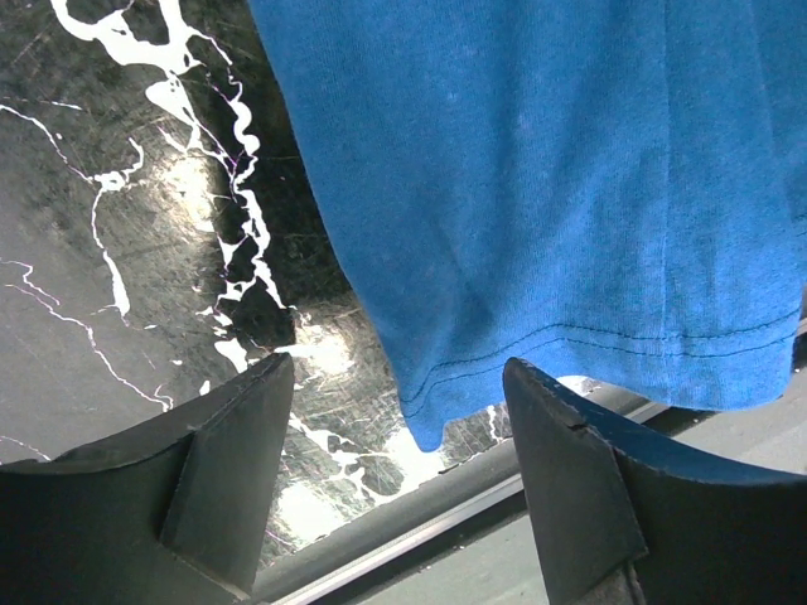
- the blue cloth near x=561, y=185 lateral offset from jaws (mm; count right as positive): +43
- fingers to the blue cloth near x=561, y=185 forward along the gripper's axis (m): 0.025
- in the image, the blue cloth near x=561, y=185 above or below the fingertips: above
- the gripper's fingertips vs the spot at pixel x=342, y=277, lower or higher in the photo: lower
